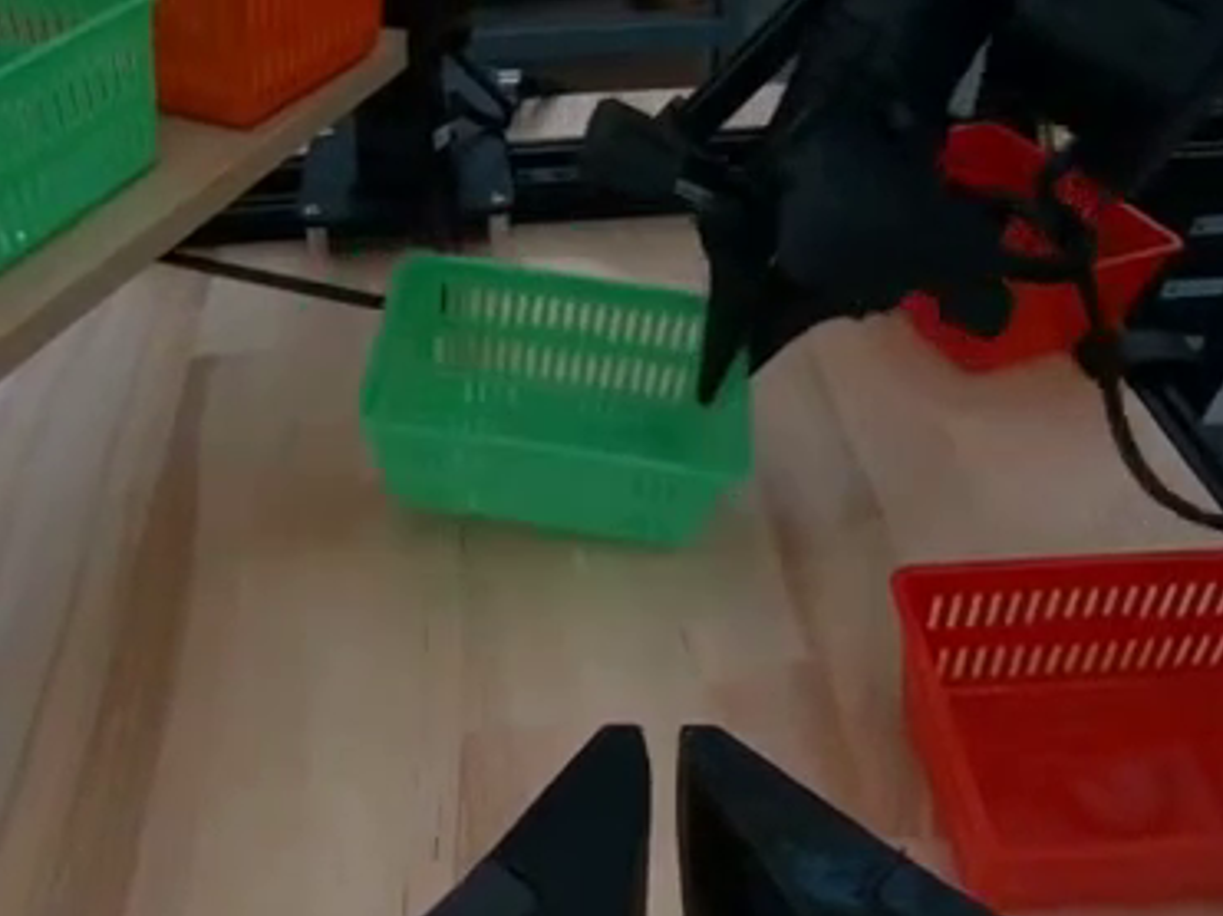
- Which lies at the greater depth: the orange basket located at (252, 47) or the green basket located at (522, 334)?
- the green basket
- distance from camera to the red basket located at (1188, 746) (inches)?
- about 15.2 in
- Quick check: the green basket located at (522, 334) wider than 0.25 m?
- no
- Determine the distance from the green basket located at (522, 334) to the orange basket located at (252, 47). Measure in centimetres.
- about 17.4 cm
